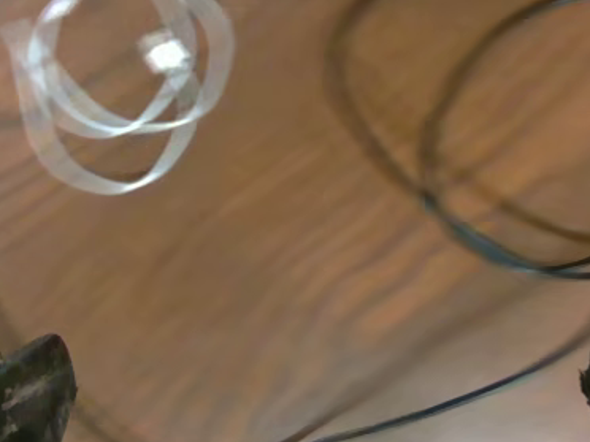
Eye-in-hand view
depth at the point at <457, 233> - 0.31 meters.
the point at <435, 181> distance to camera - 0.32 meters.
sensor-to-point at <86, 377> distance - 0.36 meters.
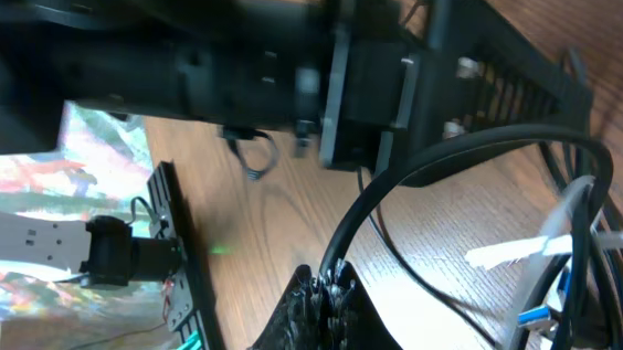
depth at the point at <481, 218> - 0.29 meters.
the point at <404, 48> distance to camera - 0.12 meters.
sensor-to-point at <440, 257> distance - 0.30 meters.
